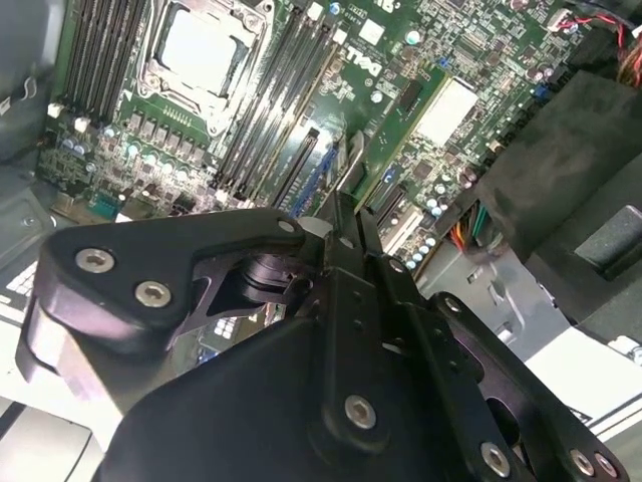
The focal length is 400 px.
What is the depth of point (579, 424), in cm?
9.0
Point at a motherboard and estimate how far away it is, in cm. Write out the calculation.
Position in the image: (193, 105)
Edges: (44, 135), (508, 135)
Size in the image = 508 − 44 = 464 px
Real size ≈ 35.5 cm
Distance = focal length × real size ÷ size in the image = 400 × 35.5 ÷ 464 = 30.6 cm
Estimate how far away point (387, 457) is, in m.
0.064
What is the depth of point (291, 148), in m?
0.305
